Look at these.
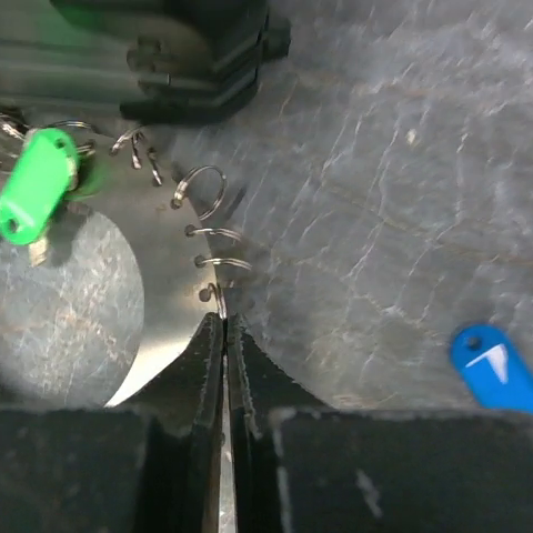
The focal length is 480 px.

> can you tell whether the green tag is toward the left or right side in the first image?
left
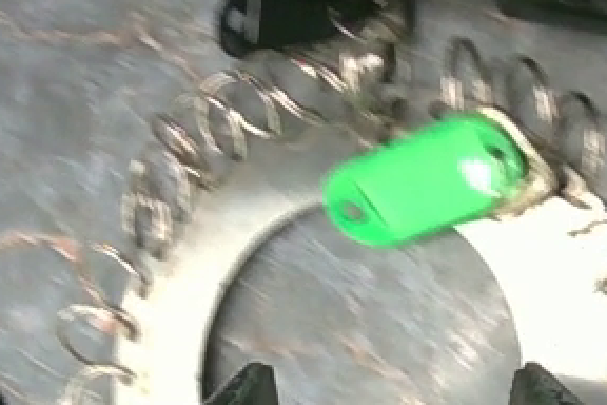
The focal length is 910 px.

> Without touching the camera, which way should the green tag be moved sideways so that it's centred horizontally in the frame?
left
